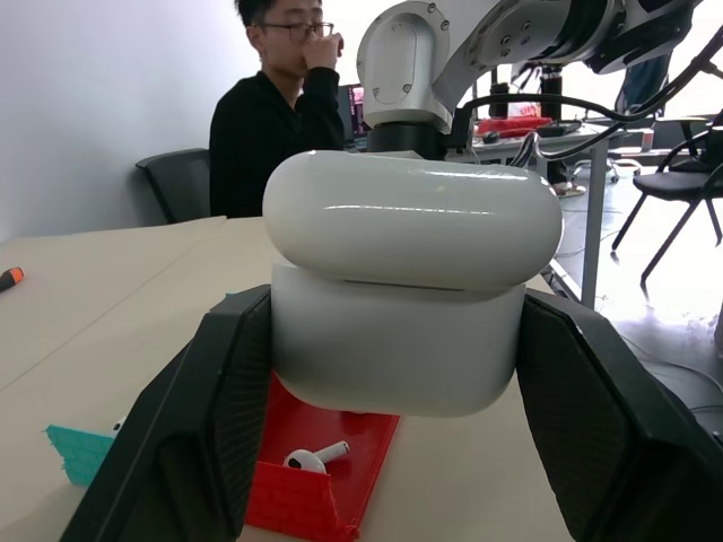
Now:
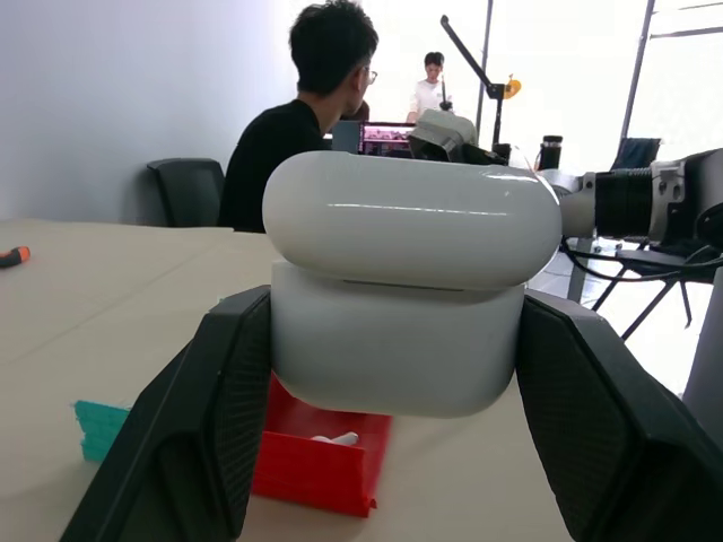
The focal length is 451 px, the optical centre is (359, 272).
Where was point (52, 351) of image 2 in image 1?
[43, 372]
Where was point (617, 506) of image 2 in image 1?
on the gripper
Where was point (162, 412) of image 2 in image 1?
on the gripper
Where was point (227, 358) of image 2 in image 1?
on the gripper
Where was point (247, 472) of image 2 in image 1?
on the gripper
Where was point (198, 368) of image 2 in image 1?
on the gripper
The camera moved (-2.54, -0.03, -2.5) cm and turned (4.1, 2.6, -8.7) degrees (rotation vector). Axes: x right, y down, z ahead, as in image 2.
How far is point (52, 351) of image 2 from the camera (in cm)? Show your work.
Same point in image 1: (43, 372)
Lens distortion: small
Without the rotation = (43, 372) rotated by (-4.1, -2.6, 8.7) degrees = (-8, 357)
Disparity in x = -8 − 52 = -60 px
Pixels from centre = -8 − 359 = -367 px
Depth = (focal length × move right − pixels from centre × move ahead) ÷ disparity = (451 × (-2.54) − (-367) × (-2.5)) ÷ (-60) = (-1145.54 − 917.5) ÷ (-60) = -2063.04 ÷ (-60) = 34.4 cm
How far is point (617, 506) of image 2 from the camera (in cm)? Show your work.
Same point in image 1: it moves with the camera, so can't triangulate
Depth by eye ≈ 6.2 cm
